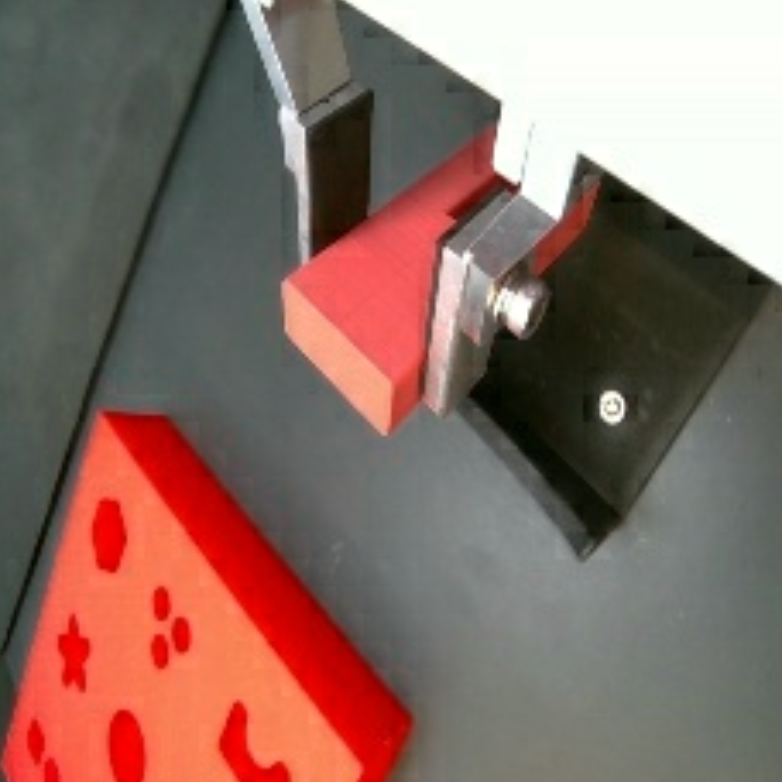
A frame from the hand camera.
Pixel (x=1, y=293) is 6 cm above the table.
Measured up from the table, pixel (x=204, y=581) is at 5 cm.
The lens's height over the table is 25 cm.
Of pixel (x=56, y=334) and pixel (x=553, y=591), pixel (x=56, y=334) is higher.
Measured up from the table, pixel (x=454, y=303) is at 13 cm.
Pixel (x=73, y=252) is 3 cm above the table.
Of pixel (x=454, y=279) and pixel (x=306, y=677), pixel (x=306, y=677) is lower.
